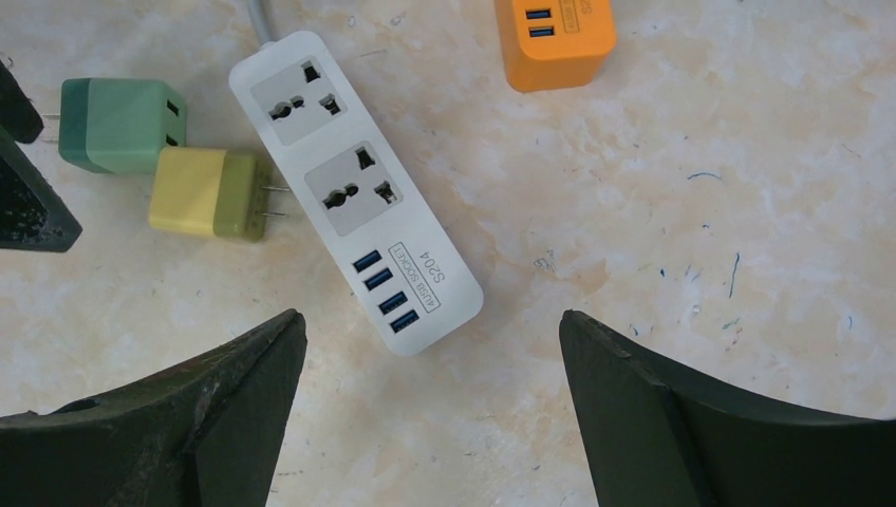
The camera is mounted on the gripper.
Question: If you had to move the yellow square charger plug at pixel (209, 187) by hand to line it up with the gripper, which sideways direction in the image would you move it?
Answer: right

Question: From the camera's perspective, does the hand sit right or left of the green charger?
Answer: right

Question: In the camera view, which horizontal direction from the gripper is the white power strip in?
Answer: left

Question: Does moving the gripper forward 4 centimeters result in the fingertips passing the yellow square charger plug?
Answer: No

Question: The white power strip is the goal: which vertical direction on screen gets the yellow square charger plug there?
Answer: down

